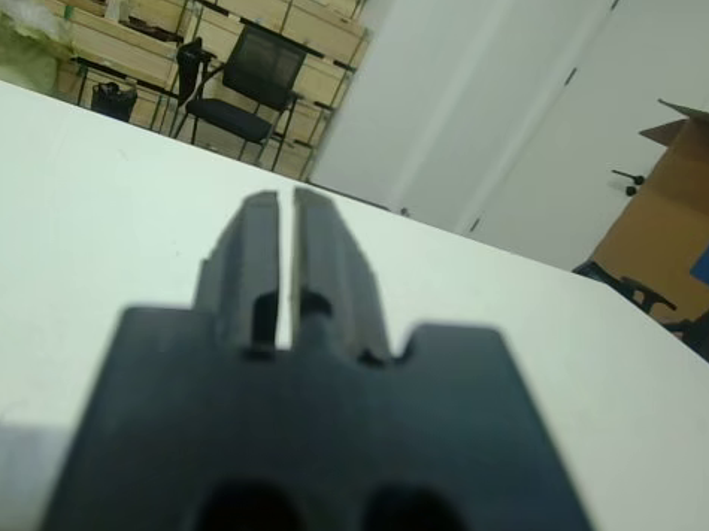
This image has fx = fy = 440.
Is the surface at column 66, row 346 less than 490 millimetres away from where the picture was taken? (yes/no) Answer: Yes
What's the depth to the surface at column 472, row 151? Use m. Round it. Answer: 3.06
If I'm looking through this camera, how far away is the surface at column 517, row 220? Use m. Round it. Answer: 2.92
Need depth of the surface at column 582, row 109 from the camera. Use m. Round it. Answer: 2.70
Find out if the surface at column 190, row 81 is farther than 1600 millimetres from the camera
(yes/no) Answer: Yes
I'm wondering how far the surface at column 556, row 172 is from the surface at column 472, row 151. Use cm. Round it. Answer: 53
